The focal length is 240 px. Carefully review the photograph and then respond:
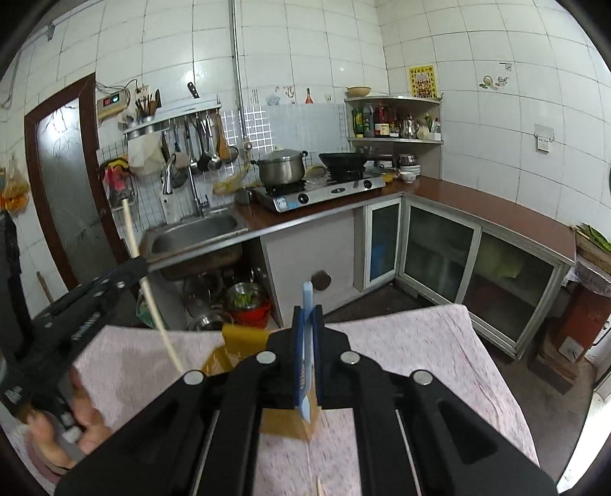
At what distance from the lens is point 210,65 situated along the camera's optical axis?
1.024 m

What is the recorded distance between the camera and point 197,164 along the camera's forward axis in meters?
1.162

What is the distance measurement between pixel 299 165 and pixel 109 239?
129.9cm

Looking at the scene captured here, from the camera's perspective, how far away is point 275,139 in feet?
4.701

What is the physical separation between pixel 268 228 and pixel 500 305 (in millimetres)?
1302

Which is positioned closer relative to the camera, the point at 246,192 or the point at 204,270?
the point at 204,270

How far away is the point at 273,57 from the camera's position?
1.173 m

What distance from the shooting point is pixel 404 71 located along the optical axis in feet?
4.698

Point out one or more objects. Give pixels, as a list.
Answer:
- utensil [306,305]

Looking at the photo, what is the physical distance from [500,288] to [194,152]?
6.126 feet

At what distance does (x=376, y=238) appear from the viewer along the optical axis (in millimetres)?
1399

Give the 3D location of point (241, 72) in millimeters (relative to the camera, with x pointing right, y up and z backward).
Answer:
(-407, 1126, -1130)

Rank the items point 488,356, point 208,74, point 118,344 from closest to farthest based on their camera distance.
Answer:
1. point 488,356
2. point 118,344
3. point 208,74

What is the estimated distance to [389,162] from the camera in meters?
1.722

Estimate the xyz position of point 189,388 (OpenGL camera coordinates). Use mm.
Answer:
(-38, -45, -60)

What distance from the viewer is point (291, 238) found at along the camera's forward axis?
1.159 m

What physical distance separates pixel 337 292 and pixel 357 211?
1.768ft

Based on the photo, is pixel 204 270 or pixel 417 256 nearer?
pixel 204 270
